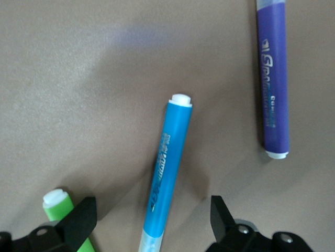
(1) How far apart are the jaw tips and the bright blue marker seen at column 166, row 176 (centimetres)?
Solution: Distance is 4.2 cm.
